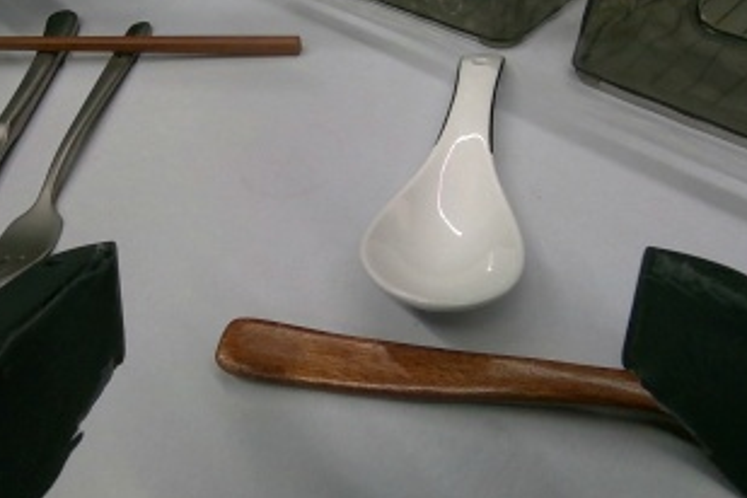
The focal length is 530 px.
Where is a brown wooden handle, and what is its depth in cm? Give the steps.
Pixel: (271, 351)
Endpoints: (436, 397), (443, 351)
Apparent span = √((443 − 436)² + (397 − 351)²) = 47 px
Real span ≈ 1.1 cm
Distance from the camera = focal length × real span ÷ apparent span = 530 × 1.1 ÷ 47 = 12.4 cm
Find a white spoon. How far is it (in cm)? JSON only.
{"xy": [441, 242], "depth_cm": 14.5}
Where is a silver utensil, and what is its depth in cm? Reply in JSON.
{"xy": [30, 238], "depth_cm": 18.5}
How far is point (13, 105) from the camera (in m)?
0.242
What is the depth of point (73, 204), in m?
0.196
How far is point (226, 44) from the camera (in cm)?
24.3
